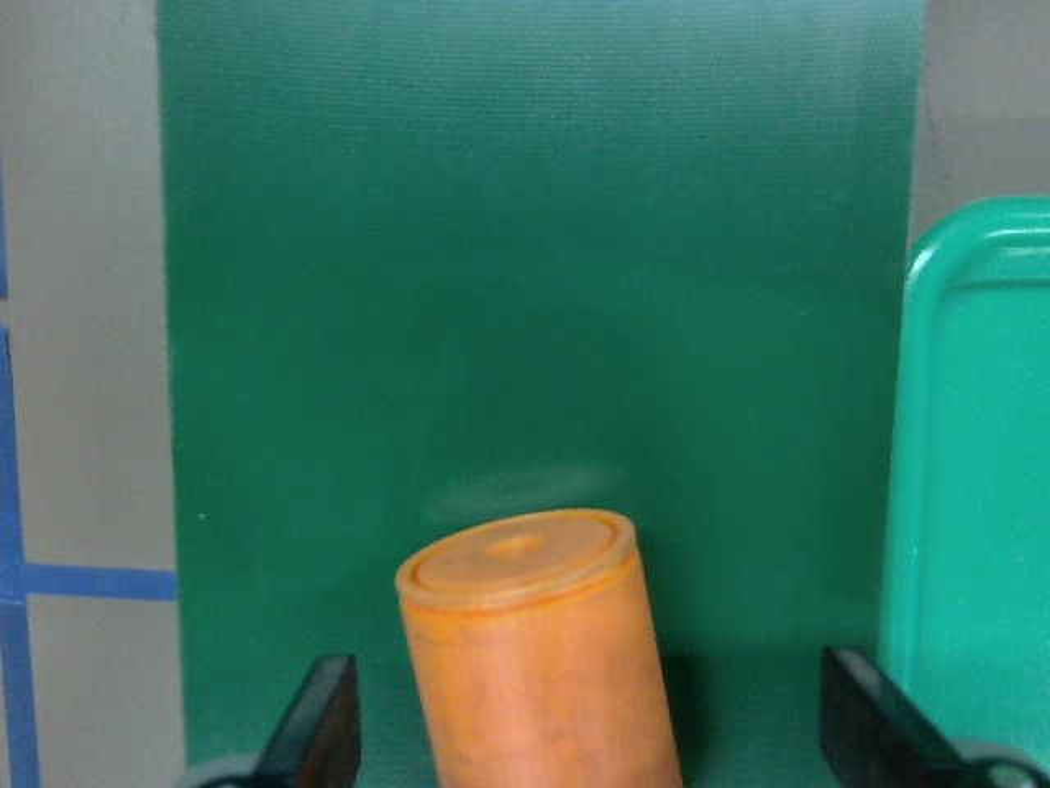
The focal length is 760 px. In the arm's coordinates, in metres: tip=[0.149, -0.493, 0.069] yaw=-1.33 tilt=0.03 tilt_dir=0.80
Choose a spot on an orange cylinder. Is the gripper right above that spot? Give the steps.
Orange cylinder: at (527, 616)
Going straight down, the gripper lands at: (584, 668)
Offset right in the picture ≈ -0.011 m
Offset up in the picture ≈ 0.023 m
Picture right, in the arm's axes = (cos(yaw), sin(yaw)) = (cos(-1.33), sin(-1.33)) = (0.238, -0.971)
Picture up, in the arm's axes = (-sin(yaw), cos(yaw)) = (0.971, 0.238)
Move = offset right · picture right + offset up · picture up = -0.011 · (0.238, -0.971) + 0.023 · (0.971, 0.238) = (0.020, 0.016) m
Target = tip + move = (0.149, -0.493) + (0.020, 0.016) = (0.169, -0.477) m
Distance to move = √(0.020² + 0.016²) = 0.026 m
Lined up (within 0.02 m)? 0.026 ≥ 0.02, so no
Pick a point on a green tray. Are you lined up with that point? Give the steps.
Green tray: at (968, 557)
Going straight down, the gripper lands at: (584, 668)
Offset right in the picture ≈ 0.119 m
Offset up in the picture ≈ 0.000 m
Picture right, in the arm's axes = (cos(yaw), sin(yaw)) = (cos(-1.33), sin(-1.33)) = (0.238, -0.971)
Picture up, in the arm's axes = (-sin(yaw), cos(yaw)) = (0.971, 0.238)
Move = offset right · picture right + offset up · picture up = 0.119 · (0.238, -0.971) + 0.000 · (0.971, 0.238) = (0.028, -0.116) m
Target = tip + move = (0.149, -0.493) + (0.028, -0.116) = (0.177, -0.609) m
Distance to move = √(0.028² + (-0.116)²) = 0.119 m
Lined up (within 0.02 m)? 0.119 ≥ 0.02, so no
